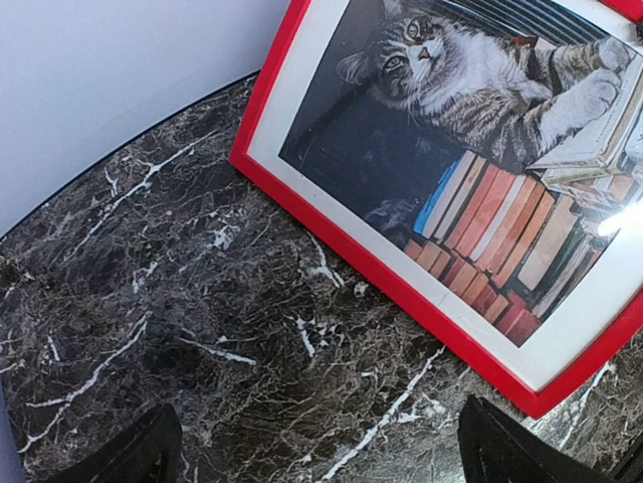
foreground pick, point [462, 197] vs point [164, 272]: Point [462, 197].
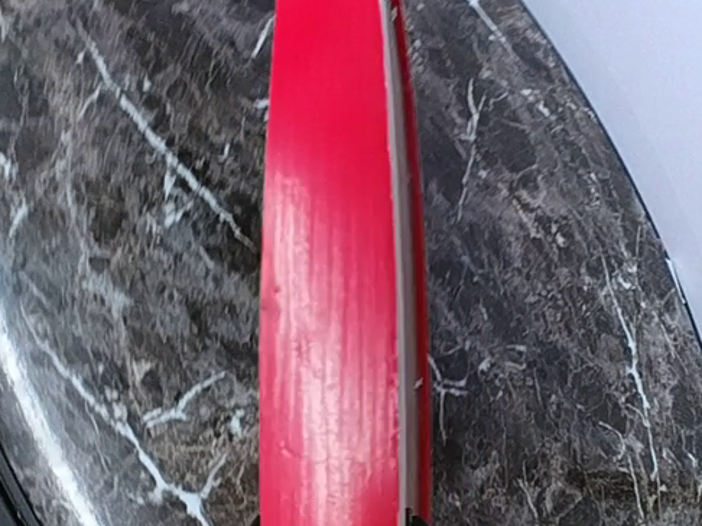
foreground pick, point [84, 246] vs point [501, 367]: Point [84, 246].
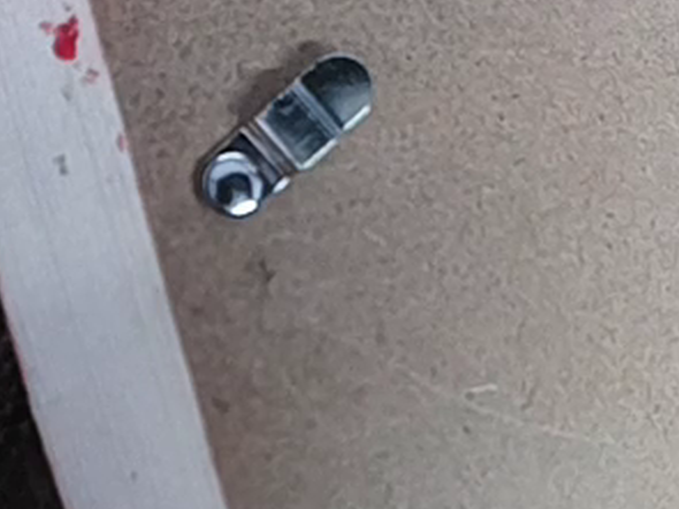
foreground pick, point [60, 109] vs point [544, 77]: Point [60, 109].
